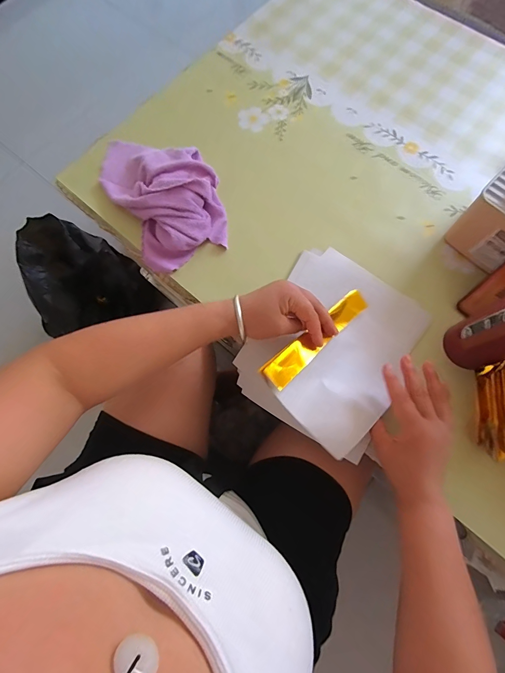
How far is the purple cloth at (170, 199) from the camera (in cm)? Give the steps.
Edges: (163, 148), (163, 273)
Physical size ≈ 20.1 cm
Size in pixels = 273 − 148 = 125 px
Focal length ≈ 330 px
Distance = focal length × physical size ÷ size in pixels = 330 × 20.1 ÷ 125 = 53.1 cm
